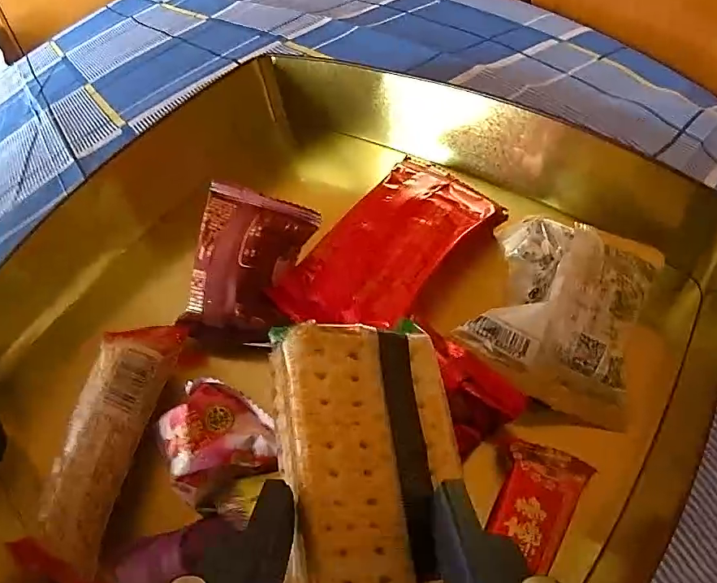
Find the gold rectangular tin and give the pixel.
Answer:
[710, 314]

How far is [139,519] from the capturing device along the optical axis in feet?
0.54

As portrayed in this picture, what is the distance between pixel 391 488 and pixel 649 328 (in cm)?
13.8

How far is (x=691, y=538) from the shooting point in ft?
0.43

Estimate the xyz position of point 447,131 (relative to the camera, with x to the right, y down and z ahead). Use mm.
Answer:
(44, -82, 241)

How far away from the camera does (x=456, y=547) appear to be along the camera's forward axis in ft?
0.28

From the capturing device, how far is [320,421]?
0.12 metres

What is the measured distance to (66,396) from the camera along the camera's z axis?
0.672ft

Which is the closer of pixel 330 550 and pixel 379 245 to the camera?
pixel 330 550

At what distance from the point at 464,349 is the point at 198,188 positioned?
7.38 inches

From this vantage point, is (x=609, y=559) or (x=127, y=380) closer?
(x=609, y=559)

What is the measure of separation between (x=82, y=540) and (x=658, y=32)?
51.6cm

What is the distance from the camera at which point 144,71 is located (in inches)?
16.77

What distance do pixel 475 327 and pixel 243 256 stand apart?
0.296 ft

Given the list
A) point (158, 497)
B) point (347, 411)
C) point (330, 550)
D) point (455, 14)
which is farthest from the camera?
point (455, 14)

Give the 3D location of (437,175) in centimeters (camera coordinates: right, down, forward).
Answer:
(3.7, -5.6, 23.4)

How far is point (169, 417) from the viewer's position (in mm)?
159

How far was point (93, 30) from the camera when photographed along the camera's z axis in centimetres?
58.6
